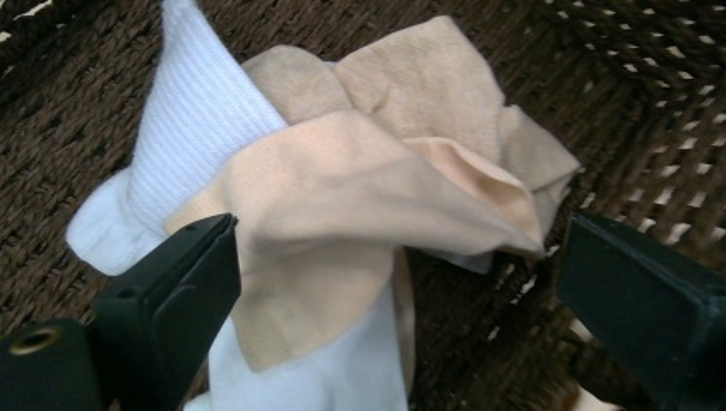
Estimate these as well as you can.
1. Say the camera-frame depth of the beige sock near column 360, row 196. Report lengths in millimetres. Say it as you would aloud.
One hundred nineteen millimetres.
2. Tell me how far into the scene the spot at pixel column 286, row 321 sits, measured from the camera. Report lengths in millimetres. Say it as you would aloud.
One hundred forty-two millimetres.
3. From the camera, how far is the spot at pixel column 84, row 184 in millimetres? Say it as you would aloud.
One hundred sixty-five millimetres.
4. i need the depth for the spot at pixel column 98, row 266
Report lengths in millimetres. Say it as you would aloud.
One hundred fifty-three millimetres.
